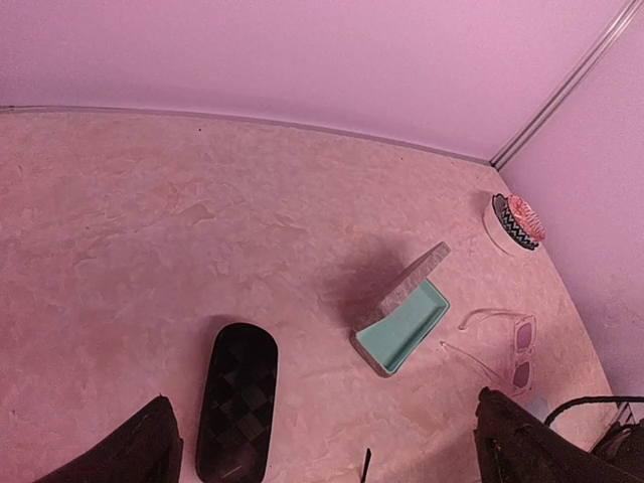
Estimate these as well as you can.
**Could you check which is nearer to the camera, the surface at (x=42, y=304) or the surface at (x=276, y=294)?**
the surface at (x=42, y=304)

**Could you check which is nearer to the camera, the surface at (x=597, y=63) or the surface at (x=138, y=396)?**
the surface at (x=138, y=396)

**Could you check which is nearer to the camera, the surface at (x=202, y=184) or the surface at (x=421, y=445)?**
the surface at (x=421, y=445)

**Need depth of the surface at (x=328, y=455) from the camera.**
30.9cm

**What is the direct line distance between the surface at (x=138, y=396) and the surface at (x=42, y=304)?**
13.4cm

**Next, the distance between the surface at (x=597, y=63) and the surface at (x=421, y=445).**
93.5cm

